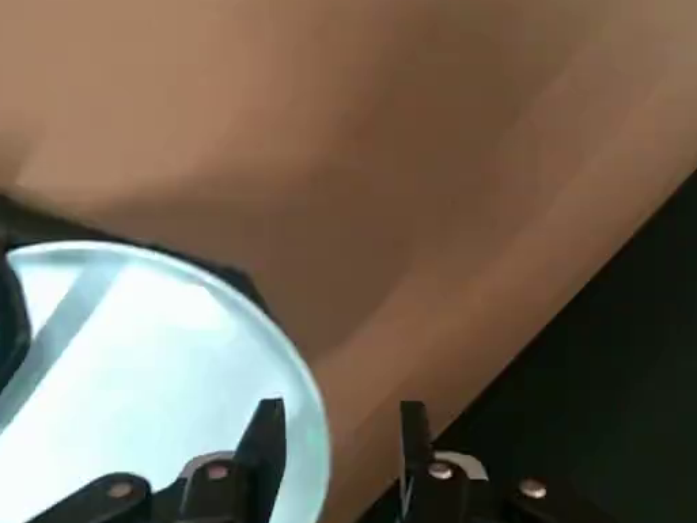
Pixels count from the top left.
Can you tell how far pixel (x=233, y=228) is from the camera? approximately 279 mm
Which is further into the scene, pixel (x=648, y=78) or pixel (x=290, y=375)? pixel (x=648, y=78)
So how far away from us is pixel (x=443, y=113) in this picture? approximately 300 mm
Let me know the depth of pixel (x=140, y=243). approximately 255 mm
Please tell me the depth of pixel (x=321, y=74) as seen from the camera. approximately 246 mm
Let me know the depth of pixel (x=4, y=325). approximately 194 mm
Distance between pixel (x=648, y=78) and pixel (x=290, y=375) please approximately 353 mm
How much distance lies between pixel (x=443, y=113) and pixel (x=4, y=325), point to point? approximately 234 mm
